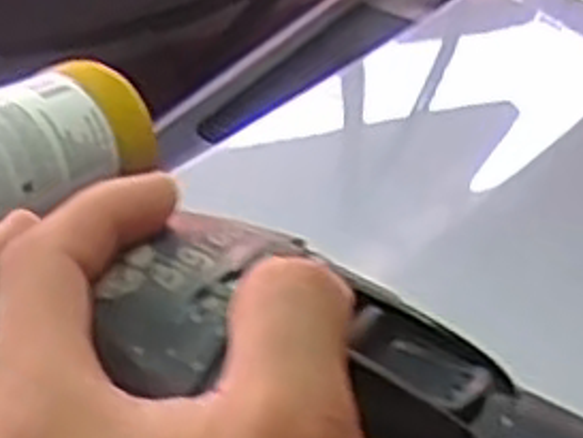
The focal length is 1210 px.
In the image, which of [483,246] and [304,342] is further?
[483,246]

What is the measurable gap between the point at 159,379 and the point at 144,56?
1344 millimetres

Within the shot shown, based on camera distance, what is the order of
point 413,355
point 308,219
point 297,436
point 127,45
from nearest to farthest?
1. point 297,436
2. point 413,355
3. point 308,219
4. point 127,45

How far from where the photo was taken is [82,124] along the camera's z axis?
58.0cm

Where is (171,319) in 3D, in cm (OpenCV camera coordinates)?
(-2.7, 2.3, 27.8)

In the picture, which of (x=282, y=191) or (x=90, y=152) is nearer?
(x=90, y=152)

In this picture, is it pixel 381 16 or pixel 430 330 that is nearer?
pixel 430 330

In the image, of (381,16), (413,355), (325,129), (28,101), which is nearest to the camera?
(413,355)

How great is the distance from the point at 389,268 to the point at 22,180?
103.4cm

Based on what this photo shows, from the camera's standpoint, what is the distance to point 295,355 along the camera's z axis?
240 mm

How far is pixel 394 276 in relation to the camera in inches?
62.62

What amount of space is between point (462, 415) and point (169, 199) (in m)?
0.090

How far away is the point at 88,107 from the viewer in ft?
1.923

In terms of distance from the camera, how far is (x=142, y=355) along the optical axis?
27.2cm

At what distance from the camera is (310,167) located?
4.303ft

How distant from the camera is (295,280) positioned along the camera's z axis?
24.8 cm

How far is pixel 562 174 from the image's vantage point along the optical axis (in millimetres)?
1576

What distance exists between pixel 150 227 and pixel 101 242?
1.8 centimetres

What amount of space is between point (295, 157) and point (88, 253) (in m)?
1.010

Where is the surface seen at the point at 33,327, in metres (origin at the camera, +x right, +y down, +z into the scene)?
(-0.056, 0.024, 0.261)

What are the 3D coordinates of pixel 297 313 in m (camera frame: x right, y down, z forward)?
(0.001, 0.019, 0.244)

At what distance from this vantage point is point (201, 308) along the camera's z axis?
0.277 meters

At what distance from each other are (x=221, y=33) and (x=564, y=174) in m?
0.471
